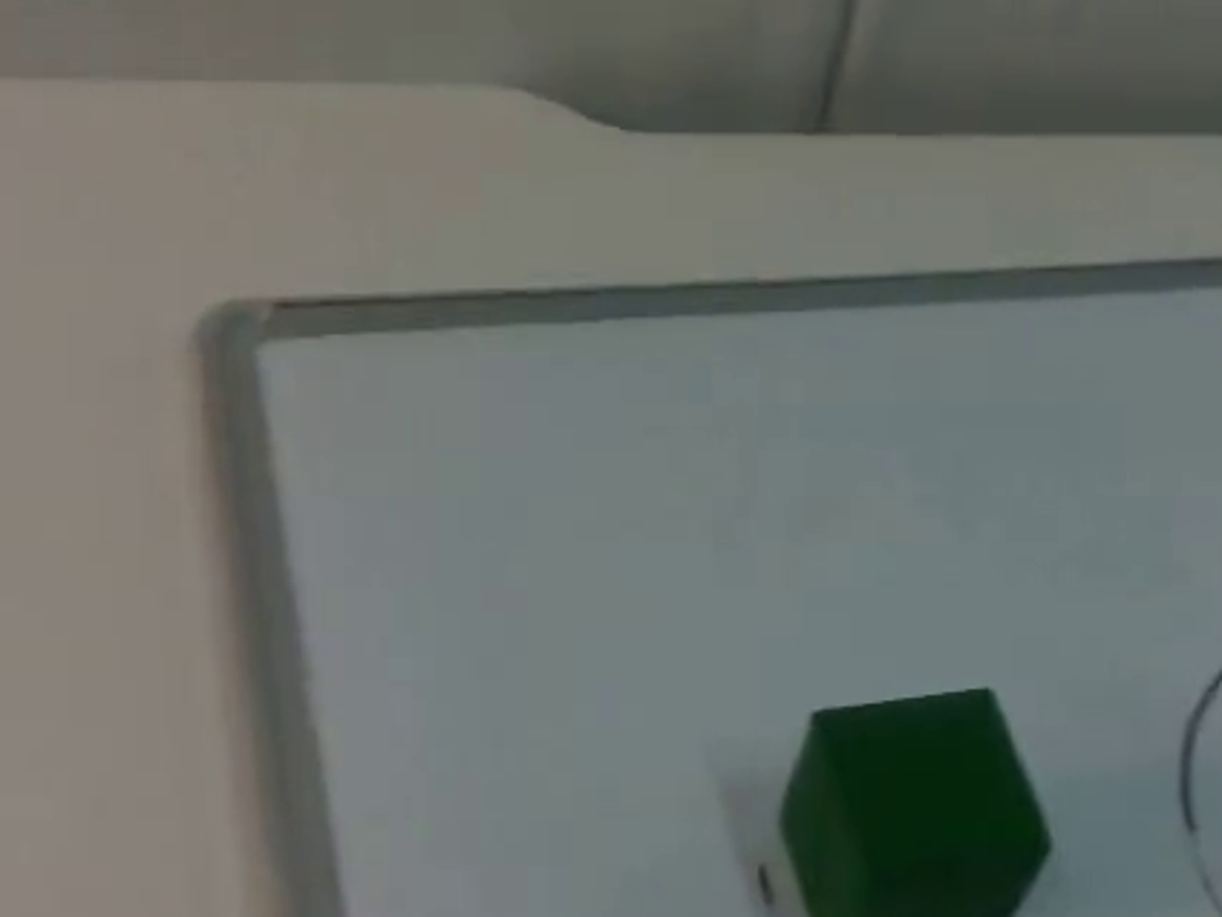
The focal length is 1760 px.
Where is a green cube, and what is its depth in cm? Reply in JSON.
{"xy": [912, 826], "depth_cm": 41.6}
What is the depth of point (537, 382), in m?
0.563
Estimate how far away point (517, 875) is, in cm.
45.0
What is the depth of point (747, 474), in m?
0.555
